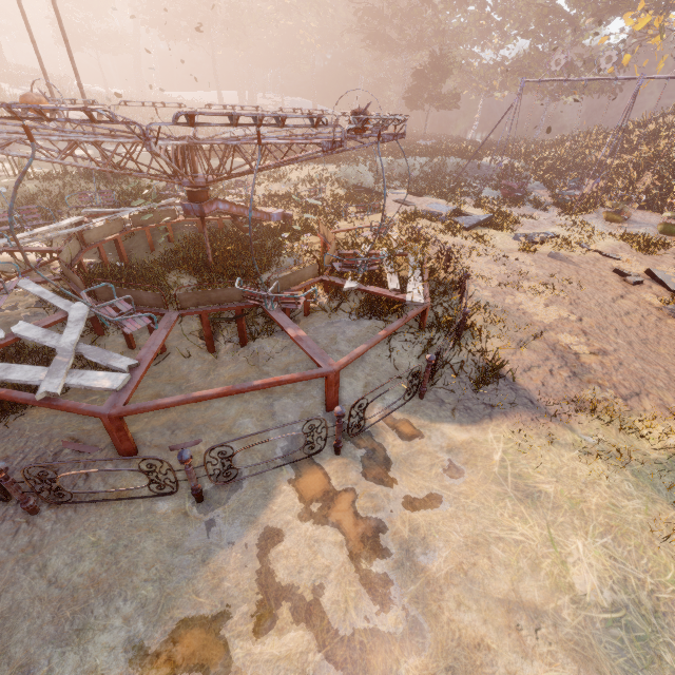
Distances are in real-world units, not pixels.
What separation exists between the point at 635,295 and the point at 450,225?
24.8 feet

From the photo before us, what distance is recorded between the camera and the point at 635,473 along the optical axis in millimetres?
4828

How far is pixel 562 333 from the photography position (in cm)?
780

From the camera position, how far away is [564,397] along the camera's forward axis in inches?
241

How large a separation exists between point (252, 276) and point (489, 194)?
65.1 ft

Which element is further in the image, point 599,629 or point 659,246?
point 659,246

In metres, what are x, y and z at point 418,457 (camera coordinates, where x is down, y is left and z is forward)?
(1.83, -1.24, 5.17)

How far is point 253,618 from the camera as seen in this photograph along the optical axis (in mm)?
3492

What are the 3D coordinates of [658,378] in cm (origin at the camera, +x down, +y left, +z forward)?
(82, -650, 683)

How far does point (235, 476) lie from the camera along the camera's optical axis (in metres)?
4.52

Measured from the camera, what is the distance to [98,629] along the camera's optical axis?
133 inches

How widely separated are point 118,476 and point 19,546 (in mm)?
1131

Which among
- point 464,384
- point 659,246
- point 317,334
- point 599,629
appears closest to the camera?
point 599,629

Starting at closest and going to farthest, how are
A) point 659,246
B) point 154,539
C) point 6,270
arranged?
point 154,539 → point 6,270 → point 659,246

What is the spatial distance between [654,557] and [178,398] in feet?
20.6

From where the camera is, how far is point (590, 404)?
19.9 feet

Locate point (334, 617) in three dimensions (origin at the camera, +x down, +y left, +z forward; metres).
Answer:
(2.93, 0.03, 3.53)

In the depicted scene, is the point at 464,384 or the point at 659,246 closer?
the point at 464,384

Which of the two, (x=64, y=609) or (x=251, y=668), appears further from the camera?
(x=64, y=609)

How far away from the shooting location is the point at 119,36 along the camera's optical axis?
158 ft

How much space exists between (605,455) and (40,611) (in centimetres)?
730

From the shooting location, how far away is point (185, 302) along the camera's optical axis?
663cm

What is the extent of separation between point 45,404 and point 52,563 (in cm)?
198
